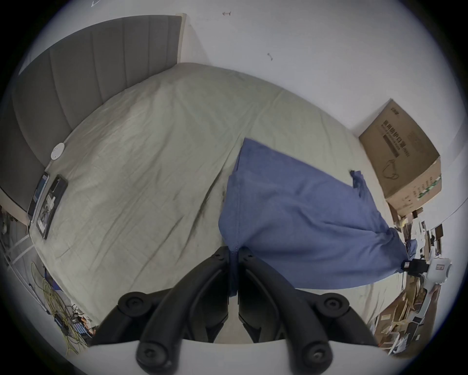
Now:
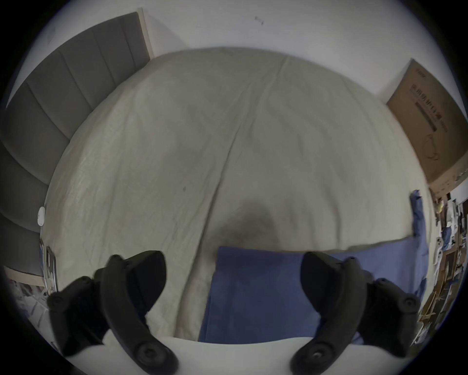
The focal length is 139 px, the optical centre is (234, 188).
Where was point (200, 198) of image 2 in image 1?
[223, 148]
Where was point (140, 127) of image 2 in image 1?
[185, 110]
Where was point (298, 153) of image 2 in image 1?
[271, 143]
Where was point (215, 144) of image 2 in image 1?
[231, 130]
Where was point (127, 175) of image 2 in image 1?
[179, 131]
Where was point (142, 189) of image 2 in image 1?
[191, 139]
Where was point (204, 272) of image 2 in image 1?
[223, 177]
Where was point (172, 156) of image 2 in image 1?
[209, 129]
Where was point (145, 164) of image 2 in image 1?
[192, 129]
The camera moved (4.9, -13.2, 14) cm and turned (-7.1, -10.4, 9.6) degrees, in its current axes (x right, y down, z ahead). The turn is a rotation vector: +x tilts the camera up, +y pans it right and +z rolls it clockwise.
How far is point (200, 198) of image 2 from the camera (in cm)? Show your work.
Same point in image 1: (223, 148)
Lens distortion: small
Without the rotation = (223, 148) rotated by (7.1, 10.4, -9.6) degrees = (240, 129)
Parallax in y = 129 - 198 = -69 px
Pixels from centre = 129 - 188 = -59 px
Depth = (focal length × move down - pixels from centre × move ahead) / parallax = (139 × (-13.2) - (-59) × 14) / (-69) = (-1834.8 - (-826)) / (-69) = -1008.8 / (-69) = 14.6 cm
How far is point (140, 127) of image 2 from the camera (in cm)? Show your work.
Same point in image 1: (185, 110)
Lens distortion: too large to triangulate
Depth by eye ≈ 18.9 cm
